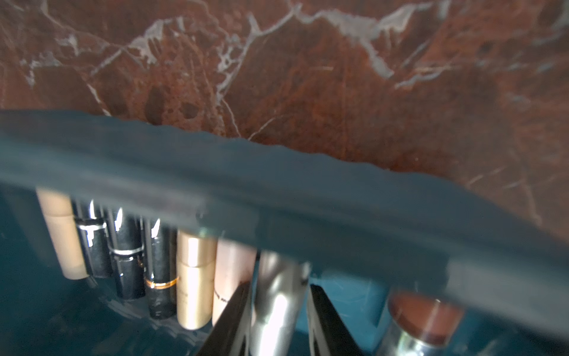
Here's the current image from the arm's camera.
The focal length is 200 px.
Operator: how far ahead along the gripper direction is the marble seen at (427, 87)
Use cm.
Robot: 1.0 centimetres
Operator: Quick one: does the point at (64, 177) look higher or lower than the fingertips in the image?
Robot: higher
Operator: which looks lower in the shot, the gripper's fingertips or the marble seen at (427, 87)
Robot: the gripper's fingertips
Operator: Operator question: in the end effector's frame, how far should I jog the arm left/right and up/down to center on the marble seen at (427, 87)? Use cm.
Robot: 4.9 centimetres right and 8.4 centimetres up
